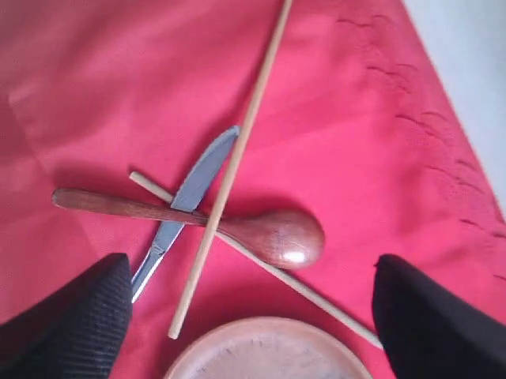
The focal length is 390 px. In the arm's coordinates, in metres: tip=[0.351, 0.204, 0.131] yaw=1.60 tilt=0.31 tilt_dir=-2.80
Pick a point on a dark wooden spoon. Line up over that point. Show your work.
Dark wooden spoon: pixel (287, 238)
Where the gripper would land: (267, 209)
Error right in the picture ~ 0.014 m
Error up in the picture ~ -0.016 m
Picture right, in the arm's axes = (cos(yaw), sin(yaw)) = (cos(1.60), sin(1.60)) = (-0.029, 1.000)
Picture up, in the arm's axes = (-sin(yaw), cos(yaw)) = (-1.000, -0.029)
Move = error right * picture right + error up * picture up = 0.014 * (-0.029, 1.000) + (-0.016) * (-1.000, -0.029) = (0.016, 0.014) m
New position = tip + move = (0.351, 0.204) + (0.016, 0.014) = (0.367, 0.218) m
Length of the move = sqrt(0.016**2 + 0.014**2) = 0.021 m
Lined up to begin with (within 0.02 m)? 0.021 >= 0.02, so no
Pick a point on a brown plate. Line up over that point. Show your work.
Brown plate: pixel (258, 347)
Where the gripper would land: (267, 209)
Error right in the picture ~ -0.003 m
Error up in the picture ~ -0.089 m
Picture right, in the arm's axes = (cos(yaw), sin(yaw)) = (cos(1.60), sin(1.60)) = (-0.029, 1.000)
Picture up, in the arm's axes = (-sin(yaw), cos(yaw)) = (-1.000, -0.029)
Move = error right * picture right + error up * picture up = -0.003 * (-0.029, 1.000) + (-0.089) * (-1.000, -0.029) = (0.089, 0.000) m
New position = tip + move = (0.351, 0.204) + (0.089, 0.000) = (0.440, 0.204) m
Length of the move = sqrt(0.089**2 + 0.000**2) = 0.089 m
Lined up to begin with (within 0.02 m)? 0.089 >= 0.02, so no
